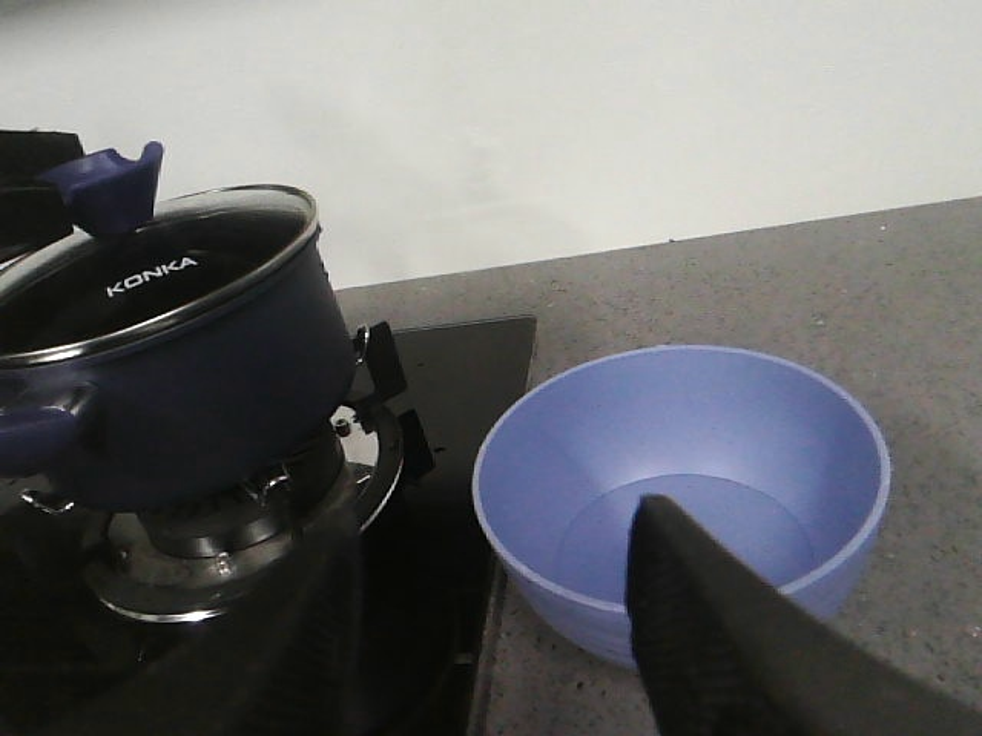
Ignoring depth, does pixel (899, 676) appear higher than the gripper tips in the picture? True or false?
false

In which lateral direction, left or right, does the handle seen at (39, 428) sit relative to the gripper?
left

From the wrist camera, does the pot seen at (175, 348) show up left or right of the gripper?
left

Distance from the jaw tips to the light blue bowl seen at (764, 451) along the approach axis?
7.9 inches

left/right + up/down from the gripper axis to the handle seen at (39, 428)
left by 6.3 inches / down by 1.9 inches

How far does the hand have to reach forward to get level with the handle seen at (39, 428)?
5.8 inches

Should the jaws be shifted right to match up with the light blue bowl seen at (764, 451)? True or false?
true

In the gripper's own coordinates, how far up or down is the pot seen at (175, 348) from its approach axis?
down by 1.3 inches

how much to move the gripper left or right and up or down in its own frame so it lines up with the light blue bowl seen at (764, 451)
right by 4.8 inches / down by 3.5 inches

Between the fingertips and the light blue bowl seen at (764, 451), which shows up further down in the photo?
the fingertips

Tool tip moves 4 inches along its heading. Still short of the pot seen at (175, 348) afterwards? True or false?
true

